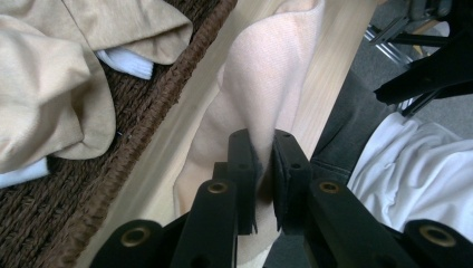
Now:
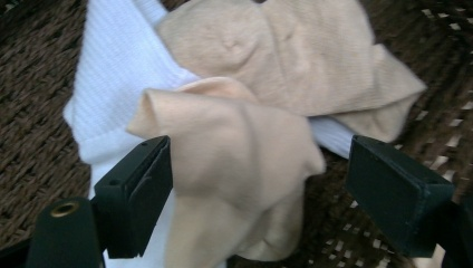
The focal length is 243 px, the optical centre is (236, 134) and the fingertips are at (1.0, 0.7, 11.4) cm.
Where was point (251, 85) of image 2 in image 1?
[42, 26]
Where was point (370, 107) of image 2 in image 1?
[144, 36]
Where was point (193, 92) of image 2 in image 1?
out of view
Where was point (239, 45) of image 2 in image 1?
out of view
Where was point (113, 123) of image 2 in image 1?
out of view
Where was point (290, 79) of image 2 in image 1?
[81, 21]
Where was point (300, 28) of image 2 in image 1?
out of view
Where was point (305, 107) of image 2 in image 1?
[98, 42]
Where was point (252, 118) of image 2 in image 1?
[29, 43]
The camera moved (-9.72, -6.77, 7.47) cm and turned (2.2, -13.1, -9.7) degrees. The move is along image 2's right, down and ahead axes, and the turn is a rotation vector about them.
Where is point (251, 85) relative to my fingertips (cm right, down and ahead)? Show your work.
In image 1: (42, 26)
Lens distortion: small
Without the rotation = (42, 26) rotated by (-2.2, 13.1, 9.7) degrees = (138, 27)
Disparity in x = 138 - 251 = -113 px
Pixels from centre = 138 - 236 = -98 px
Depth = (focal length * move right - pixels from centre * move ahead) / disparity = (243 * (-9.72) - (-98) * 7.47) / (-113) = (-2361.96 - (-732.06)) / (-113) = -1629.9 / (-113) = 14.4 cm
Right of the camera = (x - centre x) * depth / focal length = (251 - 236) * 14.4 / 243 = 0.9 cm
Down from the camera = (y - centre y) * depth / focal length = (85 - 134) * 14.4 / 243 = -2.9 cm
From the fingertips = (right, down, depth) - fingertips = (0.9, -2.9, 14.4) - (1.0, 0.7, 11.4) = (-0.1, -3.6, 3.0) cm
Would the fingertips close on that exact spot? no
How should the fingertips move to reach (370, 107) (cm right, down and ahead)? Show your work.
In image 1: (144, 36)
Lens distortion: small
Without the rotation = (144, 36) rotated by (-2.2, 13.1, 9.7) degrees = (220, 43)
Disparity in x = 220 - 370 = -150 px
Pixels from centre = 220 - 236 = -16 px
Depth = (focal length * move right - pixels from centre * move ahead) / disparity = (243 * (-9.72) - (-16) * 7.47) / (-150) = (-2361.96 - (-119.52)) / (-150) = -2242.44 / (-150) = 14.9 cm
Right of the camera = (x - centre x) * depth / focal length = (370 - 236) * 14.9 / 243 = 8.2 cm
Down from the camera = (y - centre y) * depth / focal length = (107 - 134) * 14.9 / 243 = -1.7 cm
From the fingertips = (right, down, depth) - fingertips = (8.2, -1.7, 14.9) - (1.0, 0.7, 11.4) = (7.2, -2.4, 3.5) cm
Would the fingertips close on that exact spot? no
